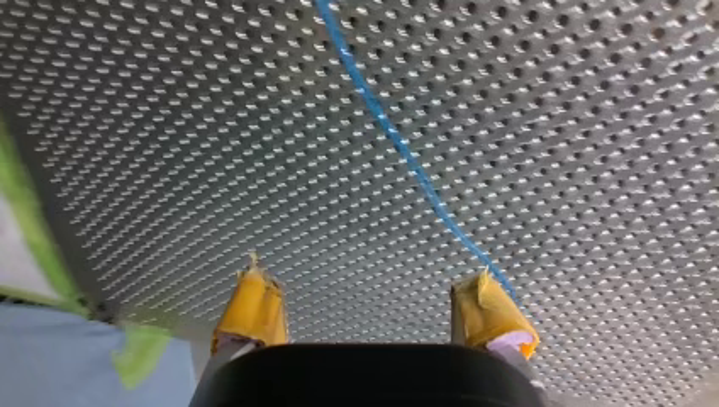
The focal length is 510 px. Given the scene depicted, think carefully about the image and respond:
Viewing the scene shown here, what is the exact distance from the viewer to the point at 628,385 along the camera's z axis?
1.923 ft

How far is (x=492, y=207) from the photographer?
0.452 metres

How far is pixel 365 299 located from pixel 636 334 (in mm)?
283

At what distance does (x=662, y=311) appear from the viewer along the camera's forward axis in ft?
1.626

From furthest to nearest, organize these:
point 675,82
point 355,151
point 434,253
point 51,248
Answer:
point 51,248 > point 434,253 > point 355,151 > point 675,82

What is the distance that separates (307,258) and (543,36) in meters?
0.318

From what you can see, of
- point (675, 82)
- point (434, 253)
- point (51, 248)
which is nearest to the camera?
point (675, 82)

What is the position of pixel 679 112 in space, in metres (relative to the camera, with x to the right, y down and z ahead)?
(0.223, -0.074, 0.361)

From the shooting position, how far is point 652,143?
0.380 meters

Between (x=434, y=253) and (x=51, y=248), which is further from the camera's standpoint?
(x=51, y=248)

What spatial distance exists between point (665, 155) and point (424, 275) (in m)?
0.242

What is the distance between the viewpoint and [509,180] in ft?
1.405

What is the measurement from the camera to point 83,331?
0.764 meters

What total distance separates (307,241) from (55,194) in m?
0.282

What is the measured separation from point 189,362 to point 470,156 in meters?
0.553

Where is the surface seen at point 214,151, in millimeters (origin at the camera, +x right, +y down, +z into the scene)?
(-135, -61, 469)

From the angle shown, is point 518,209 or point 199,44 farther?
point 518,209

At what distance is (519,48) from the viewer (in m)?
0.354

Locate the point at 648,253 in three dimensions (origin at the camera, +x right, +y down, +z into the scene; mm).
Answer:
(254, 32, 453)

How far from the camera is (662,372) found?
557mm

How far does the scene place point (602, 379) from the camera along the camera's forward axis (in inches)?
23.08

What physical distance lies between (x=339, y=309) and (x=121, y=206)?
0.871 ft

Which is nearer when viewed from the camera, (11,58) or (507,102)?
(507,102)
